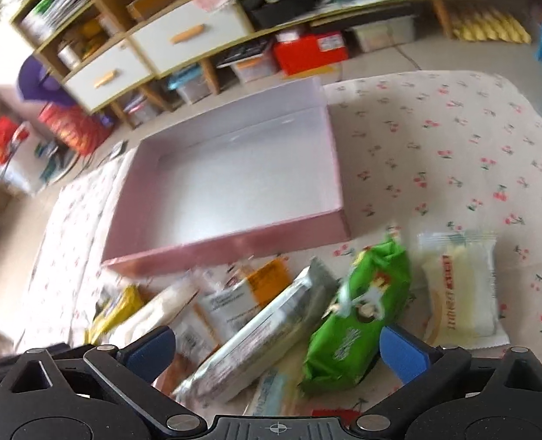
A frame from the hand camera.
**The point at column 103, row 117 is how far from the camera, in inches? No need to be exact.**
51

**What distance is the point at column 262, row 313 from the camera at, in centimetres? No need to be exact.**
21

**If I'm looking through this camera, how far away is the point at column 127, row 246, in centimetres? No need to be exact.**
35

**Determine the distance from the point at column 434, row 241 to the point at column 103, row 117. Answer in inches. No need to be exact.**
58

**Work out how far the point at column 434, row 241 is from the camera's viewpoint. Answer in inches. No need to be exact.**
9

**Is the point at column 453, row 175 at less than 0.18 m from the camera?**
No

